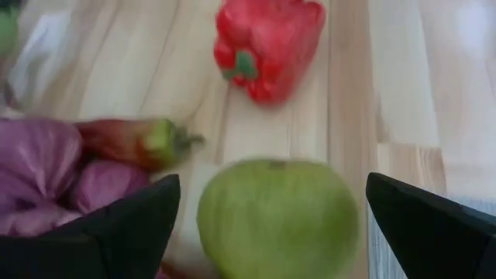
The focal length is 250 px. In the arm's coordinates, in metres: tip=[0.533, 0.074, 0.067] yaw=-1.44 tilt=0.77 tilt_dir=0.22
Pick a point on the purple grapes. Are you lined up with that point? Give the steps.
Purple grapes: pixel (46, 174)
Going straight down, the gripper lands at: (273, 189)
Gap right in the picture: about -0.121 m
Gap up in the picture: about 0.011 m
Picture right, in the arm's axes = (cos(yaw), sin(yaw)) = (cos(-1.44), sin(-1.44)) = (0.130, -0.991)
Picture up, in the arm's axes = (-sin(yaw), cos(yaw)) = (0.991, 0.130)
Move = gap right * picture right + gap up * picture up = -0.121 * (0.130, -0.991) + 0.011 * (0.991, 0.130) = (-0.005, 0.121) m
Target = tip + move = (0.533, 0.074) + (-0.005, 0.121) = (0.528, 0.195) m
Distance to move = sqrt((-0.005)^2 + 0.121^2) = 0.121 m
Lined up (within 0.02 m)? 0.121 >= 0.02, so no
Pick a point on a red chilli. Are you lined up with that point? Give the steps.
Red chilli: pixel (136, 142)
Going straight down, the gripper lands at: (273, 189)
Gap right in the picture: about -0.093 m
Gap up in the picture: about 0.043 m
Picture right, in the arm's axes = (cos(yaw), sin(yaw)) = (cos(-1.44), sin(-1.44)) = (0.130, -0.991)
Picture up, in the arm's axes = (-sin(yaw), cos(yaw)) = (0.991, 0.130)
Move = gap right * picture right + gap up * picture up = -0.093 * (0.130, -0.991) + 0.043 * (0.991, 0.130) = (0.031, 0.098) m
Target = tip + move = (0.533, 0.074) + (0.031, 0.098) = (0.564, 0.172) m
Distance to move = sqrt(0.031^2 + 0.098^2) = 0.103 m
Lined up (within 0.02 m)? 0.103 >= 0.02, so no
